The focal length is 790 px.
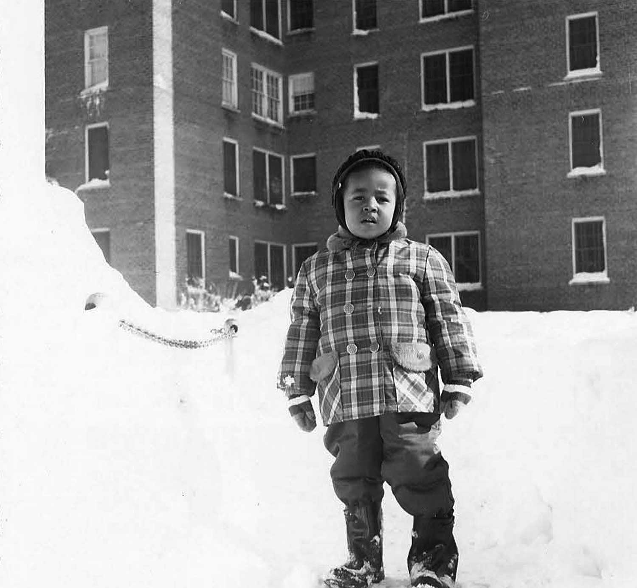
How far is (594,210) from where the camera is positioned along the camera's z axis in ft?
64.5

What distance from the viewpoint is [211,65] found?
67.9 ft

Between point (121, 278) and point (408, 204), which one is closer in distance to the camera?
point (121, 278)

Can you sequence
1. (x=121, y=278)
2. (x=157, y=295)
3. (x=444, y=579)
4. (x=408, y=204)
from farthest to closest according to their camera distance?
(x=408, y=204), (x=157, y=295), (x=121, y=278), (x=444, y=579)

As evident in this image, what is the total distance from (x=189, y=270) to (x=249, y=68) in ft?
21.7

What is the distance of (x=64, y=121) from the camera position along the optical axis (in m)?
20.0

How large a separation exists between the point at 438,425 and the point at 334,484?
1.76ft

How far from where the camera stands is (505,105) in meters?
20.7

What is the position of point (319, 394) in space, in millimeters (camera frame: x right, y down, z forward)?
(5, 458, 3570)

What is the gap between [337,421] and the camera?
11.1 feet

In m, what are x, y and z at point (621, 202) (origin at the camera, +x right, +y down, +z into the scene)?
(7.48, -2.25, 19.44)

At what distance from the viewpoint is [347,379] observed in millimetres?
3354

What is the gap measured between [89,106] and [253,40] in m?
5.52

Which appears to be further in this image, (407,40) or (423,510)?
(407,40)

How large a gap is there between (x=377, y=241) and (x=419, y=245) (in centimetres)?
19

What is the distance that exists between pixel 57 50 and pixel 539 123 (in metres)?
12.5

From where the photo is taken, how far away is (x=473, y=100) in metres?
21.9

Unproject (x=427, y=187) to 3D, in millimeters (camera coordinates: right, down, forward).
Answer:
(3084, -3024, 22266)

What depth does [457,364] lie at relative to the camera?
3.33 metres

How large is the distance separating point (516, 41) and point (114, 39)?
33.8 ft

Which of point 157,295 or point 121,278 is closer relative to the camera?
point 121,278

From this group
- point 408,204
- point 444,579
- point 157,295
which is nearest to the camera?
point 444,579

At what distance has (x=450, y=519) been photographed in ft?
11.0
